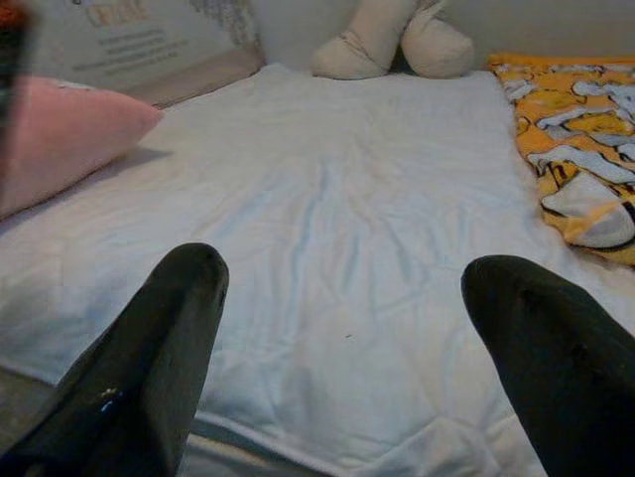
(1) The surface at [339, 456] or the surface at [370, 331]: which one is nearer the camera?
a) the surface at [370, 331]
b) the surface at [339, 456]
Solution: b
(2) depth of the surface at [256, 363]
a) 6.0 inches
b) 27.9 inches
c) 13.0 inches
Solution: c
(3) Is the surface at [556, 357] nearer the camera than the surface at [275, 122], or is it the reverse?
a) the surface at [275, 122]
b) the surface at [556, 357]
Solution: b
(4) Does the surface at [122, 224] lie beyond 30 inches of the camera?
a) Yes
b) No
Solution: b
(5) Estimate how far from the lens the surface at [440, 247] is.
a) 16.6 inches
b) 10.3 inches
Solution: a
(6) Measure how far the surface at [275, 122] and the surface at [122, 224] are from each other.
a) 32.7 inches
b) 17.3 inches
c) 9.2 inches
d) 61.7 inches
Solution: b
